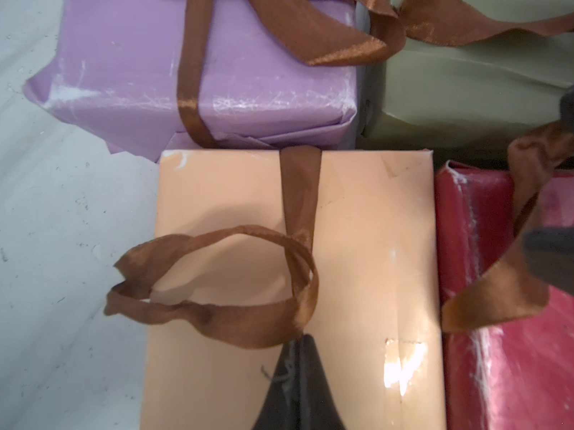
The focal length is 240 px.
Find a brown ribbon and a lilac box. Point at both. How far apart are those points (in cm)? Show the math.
Brown ribbon: pixel (144, 263), depth ≈ 10.4 cm
Lilac box: pixel (273, 102), depth ≈ 10.1 cm
Difference in the image plane ≈ 8.5 cm
Depth difference = 10.4 − 10.1 = 0.3 cm
Straight-line distance = √(difference in the image plane² + depth difference²) = √(8.5² + 0.3²) = 8.5 cm
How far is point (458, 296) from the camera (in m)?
0.095
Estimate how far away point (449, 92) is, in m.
0.118
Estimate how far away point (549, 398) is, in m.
0.088
